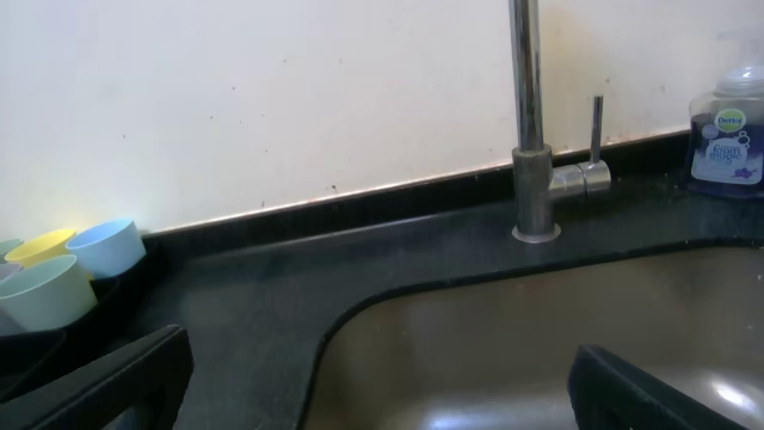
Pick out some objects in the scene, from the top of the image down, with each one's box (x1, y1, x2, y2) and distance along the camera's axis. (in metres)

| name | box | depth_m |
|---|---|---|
| chrome faucet | [510, 0, 611, 244] | 0.375 |
| purple soap bottle | [684, 26, 764, 198] | 0.391 |
| light blue cup | [66, 219, 146, 280] | 0.463 |
| yellow cup | [5, 229, 76, 268] | 0.500 |
| black tray | [0, 246, 167, 403] | 0.393 |
| metal sink | [303, 248, 764, 430] | 0.393 |
| light green cup | [0, 254, 97, 332] | 0.389 |

